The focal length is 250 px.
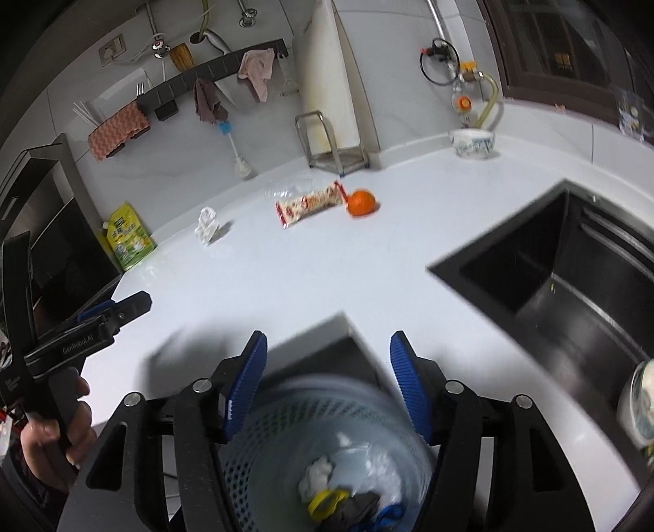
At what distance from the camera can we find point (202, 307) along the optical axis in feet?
1.025

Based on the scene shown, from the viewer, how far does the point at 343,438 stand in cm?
35.0

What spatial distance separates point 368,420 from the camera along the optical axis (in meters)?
0.276

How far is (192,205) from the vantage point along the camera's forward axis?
64.5cm

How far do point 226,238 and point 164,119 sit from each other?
0.429m

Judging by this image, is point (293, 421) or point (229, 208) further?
point (229, 208)

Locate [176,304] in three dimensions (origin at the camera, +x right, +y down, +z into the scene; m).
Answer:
(-0.236, 0.039, 0.340)

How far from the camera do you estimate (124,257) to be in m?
0.575

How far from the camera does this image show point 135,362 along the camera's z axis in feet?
0.858

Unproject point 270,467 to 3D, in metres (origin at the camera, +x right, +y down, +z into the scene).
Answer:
(-0.089, 0.288, 0.299)

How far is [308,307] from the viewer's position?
256mm

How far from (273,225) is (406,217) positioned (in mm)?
236

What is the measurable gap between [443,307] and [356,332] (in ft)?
0.269

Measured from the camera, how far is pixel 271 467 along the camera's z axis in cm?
30.1

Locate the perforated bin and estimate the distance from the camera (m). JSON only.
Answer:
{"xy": [286, 434], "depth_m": 0.310}

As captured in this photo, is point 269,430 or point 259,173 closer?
point 269,430

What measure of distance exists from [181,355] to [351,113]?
0.489 metres

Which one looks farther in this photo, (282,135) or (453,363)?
(282,135)
